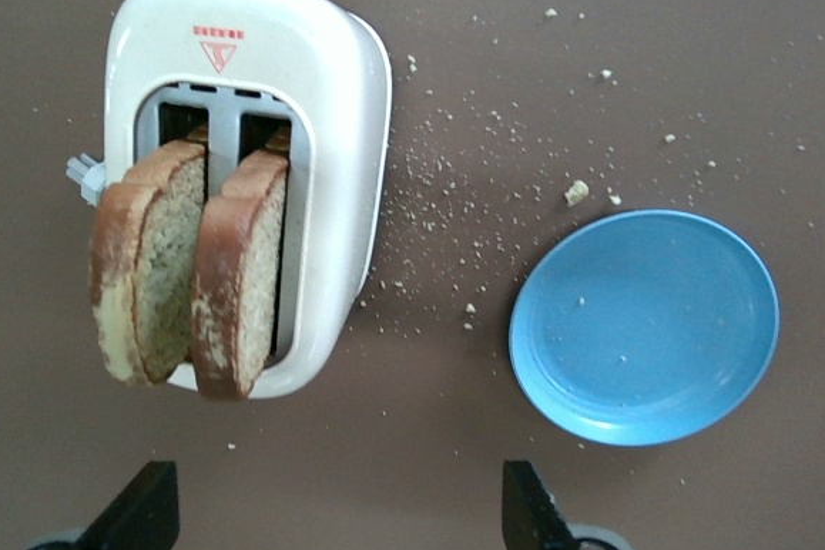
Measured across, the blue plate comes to 19.7 cm.
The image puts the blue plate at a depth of 43.7 cm.
